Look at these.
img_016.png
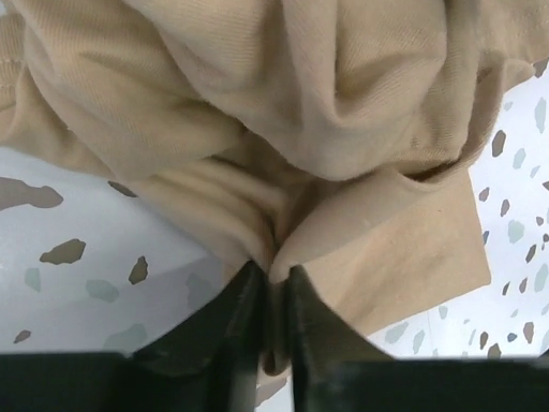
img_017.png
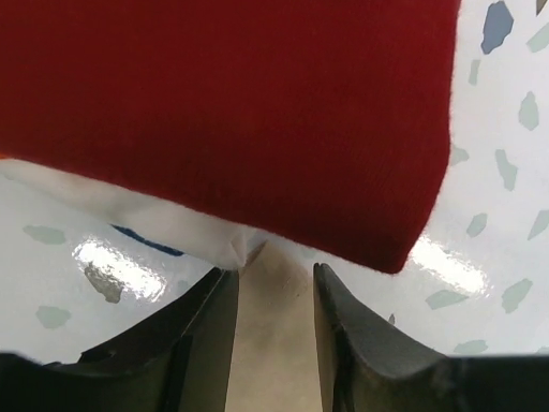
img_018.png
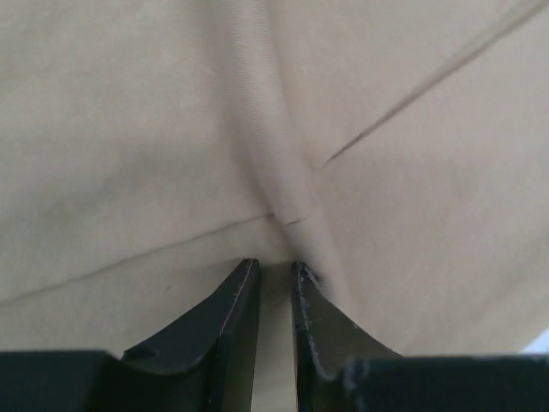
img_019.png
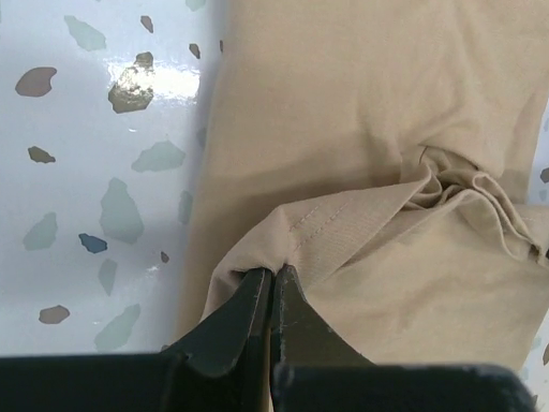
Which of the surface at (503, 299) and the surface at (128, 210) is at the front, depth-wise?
surface at (128, 210)
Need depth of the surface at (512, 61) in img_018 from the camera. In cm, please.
16.8
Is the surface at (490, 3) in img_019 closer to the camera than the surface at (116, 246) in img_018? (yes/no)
no
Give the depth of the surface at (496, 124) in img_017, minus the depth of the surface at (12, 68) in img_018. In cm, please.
4.2
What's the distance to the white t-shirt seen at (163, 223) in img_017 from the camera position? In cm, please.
11.4
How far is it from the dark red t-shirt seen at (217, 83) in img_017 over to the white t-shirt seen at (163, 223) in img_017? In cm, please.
6.1
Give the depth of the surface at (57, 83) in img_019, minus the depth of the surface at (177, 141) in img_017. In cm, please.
8.9
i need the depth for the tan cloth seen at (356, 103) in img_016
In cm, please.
8.5
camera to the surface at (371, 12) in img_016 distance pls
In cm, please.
8.3
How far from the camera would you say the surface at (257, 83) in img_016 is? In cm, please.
8.8
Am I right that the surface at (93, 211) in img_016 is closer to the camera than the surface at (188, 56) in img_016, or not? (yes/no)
no
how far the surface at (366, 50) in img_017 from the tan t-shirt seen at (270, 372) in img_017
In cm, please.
15.3
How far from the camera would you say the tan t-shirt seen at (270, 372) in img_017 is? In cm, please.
18.1
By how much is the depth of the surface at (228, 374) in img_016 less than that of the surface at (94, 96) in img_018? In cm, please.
5.8
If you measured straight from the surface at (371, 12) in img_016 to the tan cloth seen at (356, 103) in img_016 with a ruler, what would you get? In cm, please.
1.8
